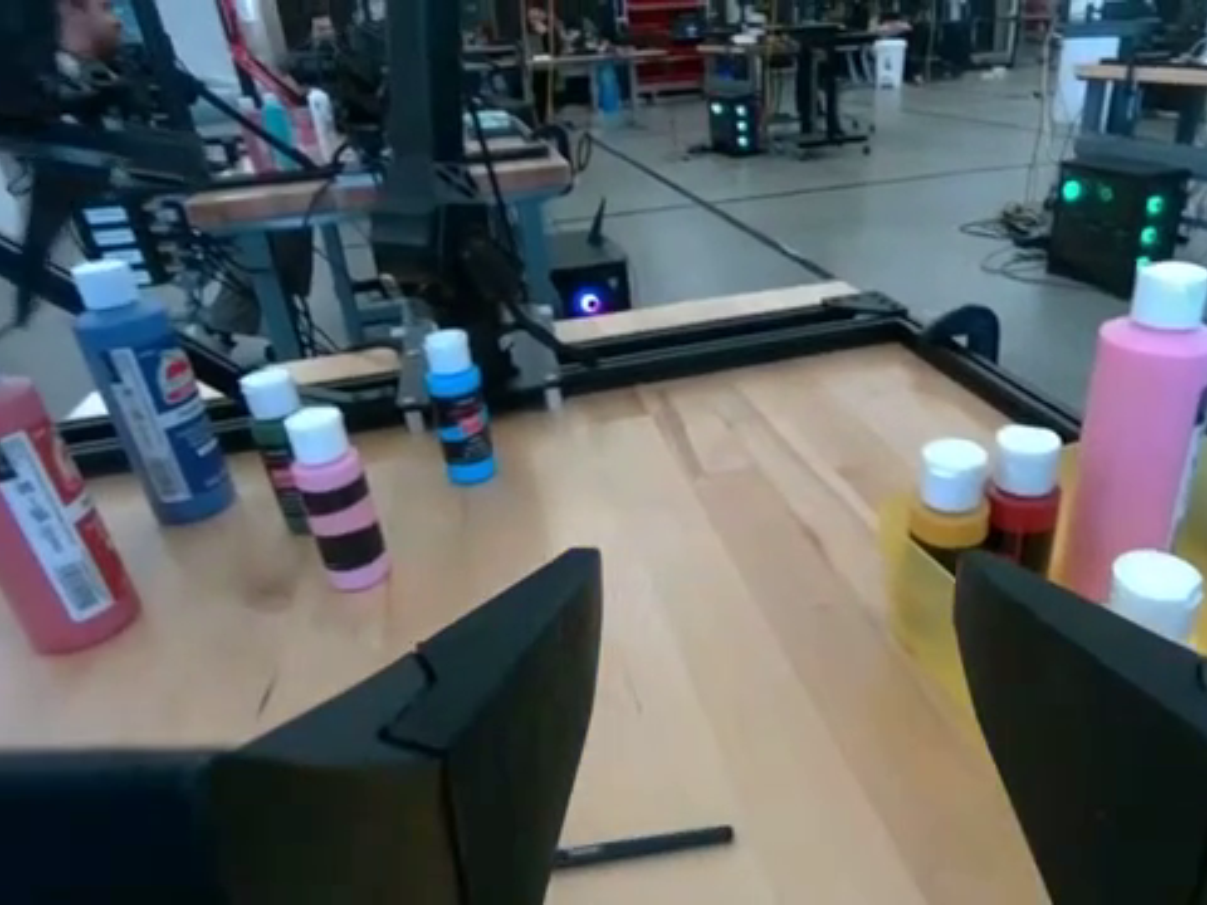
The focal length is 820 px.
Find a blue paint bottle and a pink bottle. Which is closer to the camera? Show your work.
Blue paint bottle: pixel (142, 368), depth ≈ 47.7 cm
Pink bottle: pixel (1157, 355), depth ≈ 33.5 cm
Comparison: 33.5 < 47.7
Closer: pink bottle
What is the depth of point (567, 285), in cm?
234.6
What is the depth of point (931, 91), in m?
6.01
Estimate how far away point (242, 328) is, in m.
1.94
